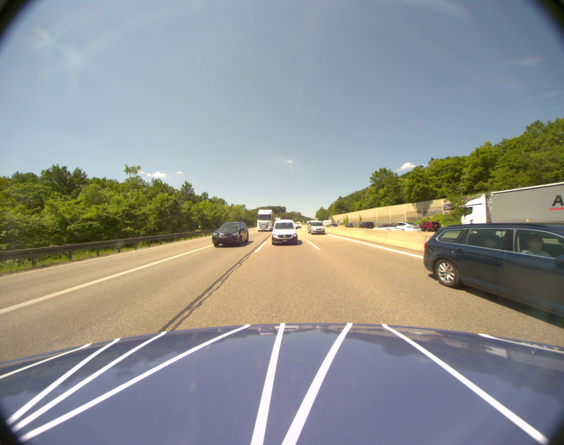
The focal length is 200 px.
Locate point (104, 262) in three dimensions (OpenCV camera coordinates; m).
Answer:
(-8.18, 1.75, 9.08)

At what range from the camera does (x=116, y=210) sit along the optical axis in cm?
1825

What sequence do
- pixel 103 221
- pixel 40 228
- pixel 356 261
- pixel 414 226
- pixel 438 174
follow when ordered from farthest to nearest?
pixel 438 174
pixel 414 226
pixel 103 221
pixel 40 228
pixel 356 261

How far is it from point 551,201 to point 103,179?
71907 mm

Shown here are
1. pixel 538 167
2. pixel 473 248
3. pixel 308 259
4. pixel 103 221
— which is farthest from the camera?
pixel 538 167

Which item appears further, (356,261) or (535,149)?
(535,149)

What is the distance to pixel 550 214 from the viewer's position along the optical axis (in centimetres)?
1294

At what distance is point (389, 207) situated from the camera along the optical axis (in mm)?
54474

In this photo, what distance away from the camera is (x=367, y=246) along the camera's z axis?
41.4 feet

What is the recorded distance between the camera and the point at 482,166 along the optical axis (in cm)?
3914

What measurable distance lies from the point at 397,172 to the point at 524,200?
44865 mm

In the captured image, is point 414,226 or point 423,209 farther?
point 423,209

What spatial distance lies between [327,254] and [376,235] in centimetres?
604

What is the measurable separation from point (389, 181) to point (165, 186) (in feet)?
223

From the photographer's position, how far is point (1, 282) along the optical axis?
246 inches

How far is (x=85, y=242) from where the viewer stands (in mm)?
15996

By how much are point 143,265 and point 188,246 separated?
6.60 meters

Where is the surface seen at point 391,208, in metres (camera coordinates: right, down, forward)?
(29.60, -4.54, 54.14)

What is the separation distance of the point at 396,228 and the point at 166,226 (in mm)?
31240

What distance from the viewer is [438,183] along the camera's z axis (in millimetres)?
47567

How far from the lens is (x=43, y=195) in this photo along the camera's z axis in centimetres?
2234

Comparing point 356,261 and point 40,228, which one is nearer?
point 356,261

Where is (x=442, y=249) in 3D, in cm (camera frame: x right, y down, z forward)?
(369, 59, 459)
